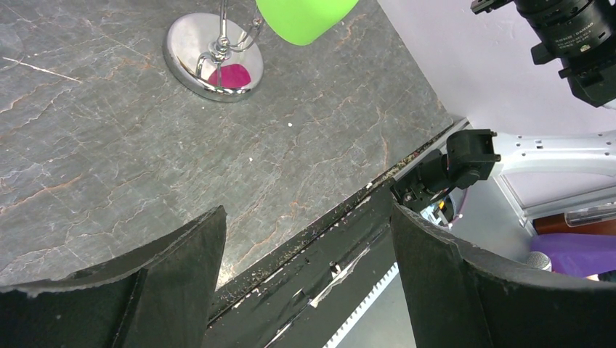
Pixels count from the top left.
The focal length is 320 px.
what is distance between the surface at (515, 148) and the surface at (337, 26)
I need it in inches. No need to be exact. Straight line: 17 in.
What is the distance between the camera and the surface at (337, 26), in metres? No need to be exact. It's 0.67 m away.
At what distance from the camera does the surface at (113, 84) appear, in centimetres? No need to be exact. The camera is 38 cm from the surface at (113, 84).
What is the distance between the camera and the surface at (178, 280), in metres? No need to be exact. It's 0.09 m away.
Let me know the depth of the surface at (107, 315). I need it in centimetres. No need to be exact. 6 cm, roughly.
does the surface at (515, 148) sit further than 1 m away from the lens no
